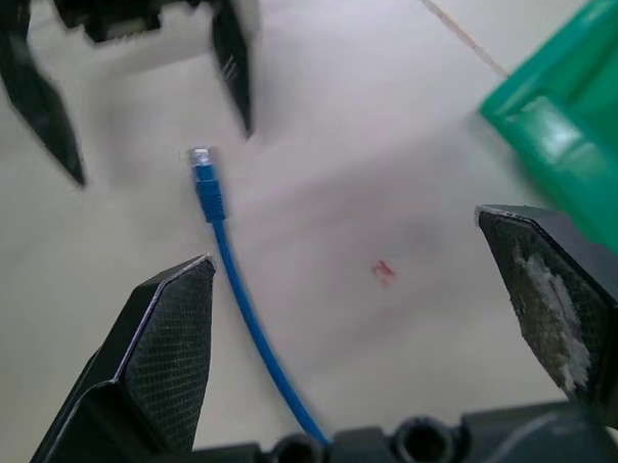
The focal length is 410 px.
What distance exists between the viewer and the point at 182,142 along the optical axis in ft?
0.688

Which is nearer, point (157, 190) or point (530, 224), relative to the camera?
point (530, 224)

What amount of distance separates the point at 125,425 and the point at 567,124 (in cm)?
21.3

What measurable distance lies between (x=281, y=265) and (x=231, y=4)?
0.117 meters

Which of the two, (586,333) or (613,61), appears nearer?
(586,333)

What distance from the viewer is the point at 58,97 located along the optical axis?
0.163 m

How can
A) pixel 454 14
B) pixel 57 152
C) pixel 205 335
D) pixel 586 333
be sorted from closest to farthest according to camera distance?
pixel 586 333
pixel 205 335
pixel 57 152
pixel 454 14

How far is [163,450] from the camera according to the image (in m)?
0.067

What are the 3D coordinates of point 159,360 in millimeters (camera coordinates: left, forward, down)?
(26, 71, 23)

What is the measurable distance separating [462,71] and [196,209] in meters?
0.175

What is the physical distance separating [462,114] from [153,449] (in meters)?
0.222

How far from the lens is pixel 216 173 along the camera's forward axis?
0.201 metres

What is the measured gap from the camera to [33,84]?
0.156 m

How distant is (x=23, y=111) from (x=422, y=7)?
0.236 metres

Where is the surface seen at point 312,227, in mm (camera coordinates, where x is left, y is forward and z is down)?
(-2, 192, -2)

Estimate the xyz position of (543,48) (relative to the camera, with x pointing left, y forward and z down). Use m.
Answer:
(-0.112, 0.190, -0.087)

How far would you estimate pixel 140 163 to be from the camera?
0.675ft

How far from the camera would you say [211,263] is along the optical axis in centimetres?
10.5

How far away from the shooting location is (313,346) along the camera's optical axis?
168mm

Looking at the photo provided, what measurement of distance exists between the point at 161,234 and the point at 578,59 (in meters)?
0.216

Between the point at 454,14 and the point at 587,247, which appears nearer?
the point at 587,247

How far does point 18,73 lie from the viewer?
154 mm

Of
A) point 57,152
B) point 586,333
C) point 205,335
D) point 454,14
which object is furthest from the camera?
point 454,14
